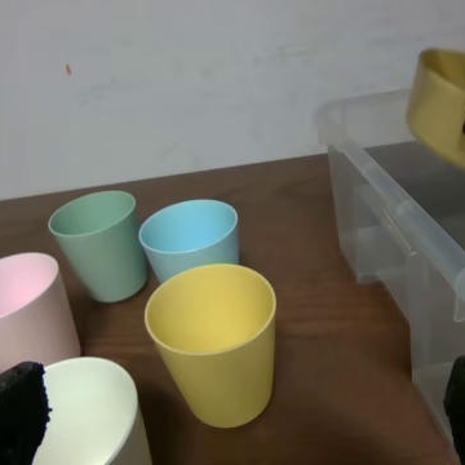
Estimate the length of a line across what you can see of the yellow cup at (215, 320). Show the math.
Physical span ≈ 10.0 cm
Endpoints: (189, 270), (262, 409)
Span in the image = √((262 − 189)² + (409 − 270)²) = 157 px
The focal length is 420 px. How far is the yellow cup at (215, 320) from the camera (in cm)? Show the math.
Depth = focal length × physical span / span in the image = 420 × 10.0 / 157 = 26.8 cm
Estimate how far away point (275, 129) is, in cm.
57.3
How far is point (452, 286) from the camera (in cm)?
16.3
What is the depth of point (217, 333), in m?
0.292
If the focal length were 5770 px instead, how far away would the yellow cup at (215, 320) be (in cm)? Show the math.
Depth = focal length × physical span / span in the image = 5770 × 10.0 / 157 = 367.5 cm
